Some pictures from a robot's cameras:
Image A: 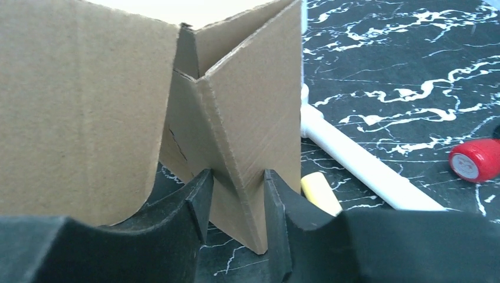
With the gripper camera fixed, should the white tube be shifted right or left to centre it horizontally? left
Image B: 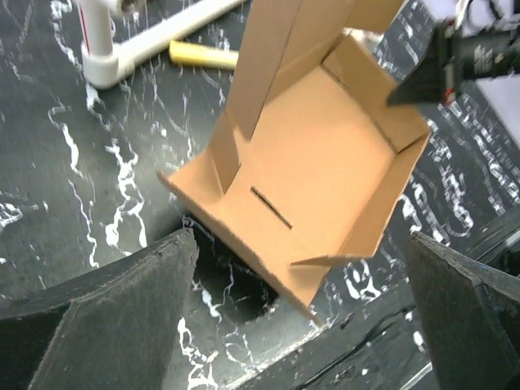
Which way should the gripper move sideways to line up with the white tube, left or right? left
